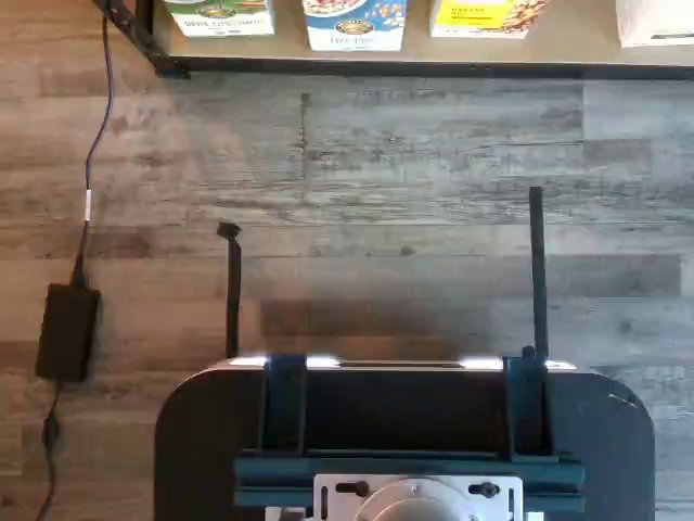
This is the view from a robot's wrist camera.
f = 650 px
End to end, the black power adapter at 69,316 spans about 146 mm.
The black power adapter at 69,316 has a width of 73 mm.
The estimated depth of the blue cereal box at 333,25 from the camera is 828 mm.
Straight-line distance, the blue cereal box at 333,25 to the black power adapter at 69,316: 572 mm.
